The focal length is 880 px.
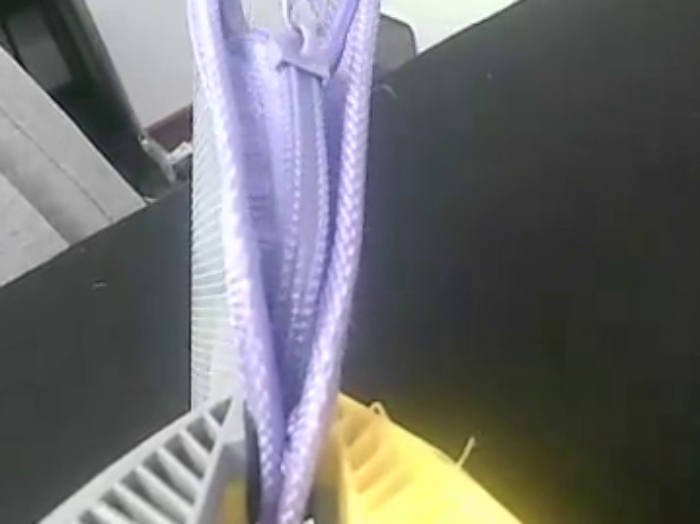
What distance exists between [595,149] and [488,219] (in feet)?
0.196

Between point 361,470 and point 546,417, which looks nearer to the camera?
point 361,470

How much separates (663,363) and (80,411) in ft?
0.715

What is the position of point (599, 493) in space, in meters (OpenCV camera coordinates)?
(0.079, 0.073, 0.278)

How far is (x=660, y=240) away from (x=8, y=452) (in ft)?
0.865

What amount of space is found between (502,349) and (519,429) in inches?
1.42

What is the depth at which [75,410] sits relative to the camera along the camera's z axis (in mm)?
346

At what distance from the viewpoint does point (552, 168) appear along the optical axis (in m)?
0.387

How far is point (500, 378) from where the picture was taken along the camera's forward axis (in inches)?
12.46

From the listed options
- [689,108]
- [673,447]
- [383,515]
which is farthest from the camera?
[689,108]

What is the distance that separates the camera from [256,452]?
128 millimetres

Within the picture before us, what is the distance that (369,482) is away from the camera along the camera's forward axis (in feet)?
0.375

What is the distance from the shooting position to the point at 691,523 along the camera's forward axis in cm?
26.7

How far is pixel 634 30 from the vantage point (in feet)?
1.450

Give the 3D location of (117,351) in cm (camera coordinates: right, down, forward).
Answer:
(-9.4, 3.6, 35.9)

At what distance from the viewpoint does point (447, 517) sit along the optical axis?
10.6 centimetres

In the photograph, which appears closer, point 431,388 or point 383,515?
point 383,515
